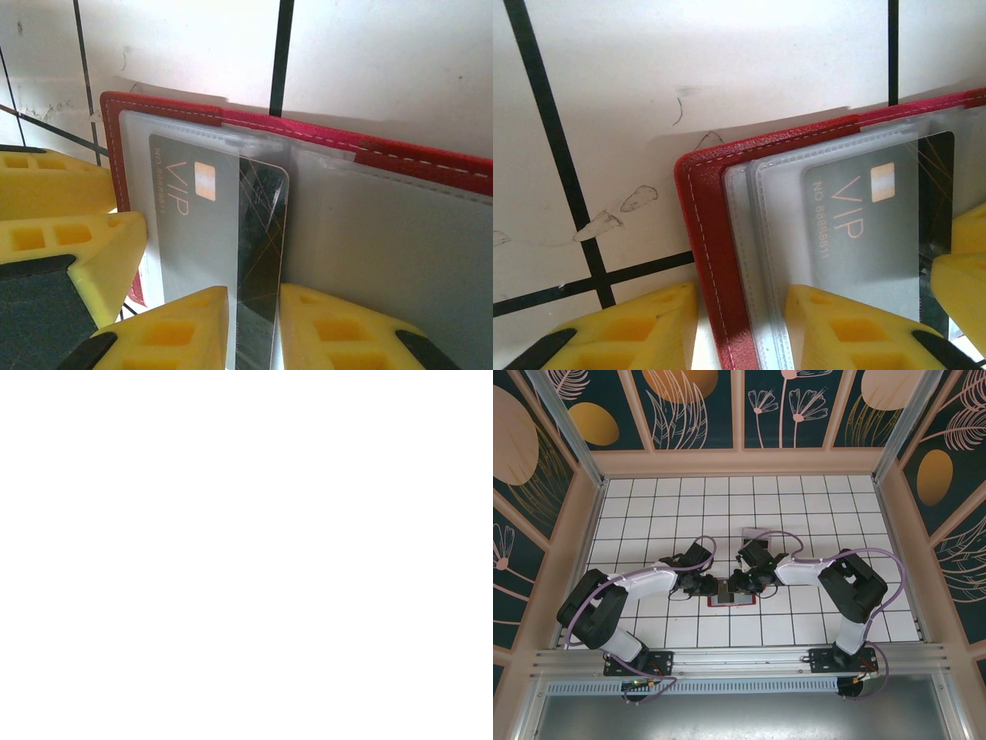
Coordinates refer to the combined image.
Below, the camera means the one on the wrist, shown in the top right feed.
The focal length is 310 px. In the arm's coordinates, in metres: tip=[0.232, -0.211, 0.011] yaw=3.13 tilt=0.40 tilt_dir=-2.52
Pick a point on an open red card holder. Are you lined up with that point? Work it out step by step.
Open red card holder: at (705, 223)
Going straight down, the gripper lands at: (742, 297)
Offset right in the picture ≈ -0.012 m
Offset up in the picture ≈ 0.027 m
Picture right, in the arm's axes = (cos(yaw), sin(yaw)) = (cos(3.13), sin(3.13)) = (-1.000, 0.012)
Picture up, in the arm's axes = (-sin(yaw), cos(yaw)) = (-0.012, -1.000)
Move = offset right × picture right + offset up × picture up = -0.012 × (-1.000, 0.012) + 0.027 × (-0.012, -1.000) = (0.012, -0.027) m
New position = tip + move = (0.232, -0.211) + (0.012, -0.027) = (0.244, -0.238) m
Length of the move = √(0.012² + (-0.027)²) = 0.030 m
Lined up (within 0.02 m)? 0.030 ≥ 0.02, so no
